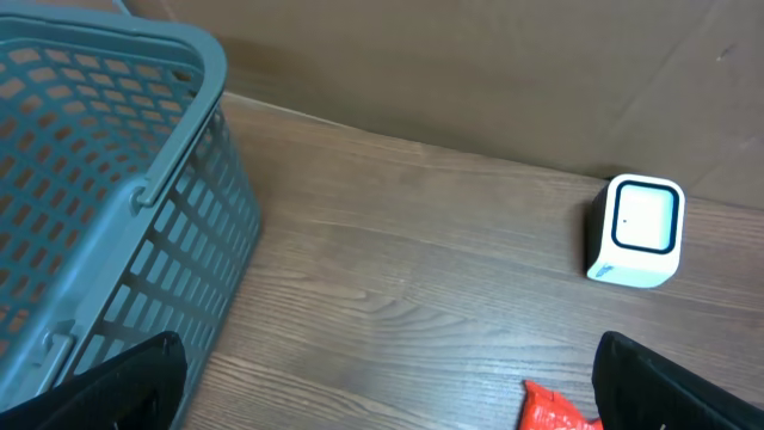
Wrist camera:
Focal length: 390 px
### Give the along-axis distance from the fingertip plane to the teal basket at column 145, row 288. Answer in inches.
~7.1 inches

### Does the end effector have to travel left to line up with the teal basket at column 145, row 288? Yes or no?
yes

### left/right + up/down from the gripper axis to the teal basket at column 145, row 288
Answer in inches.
7.5 inches left; 4.5 inches down

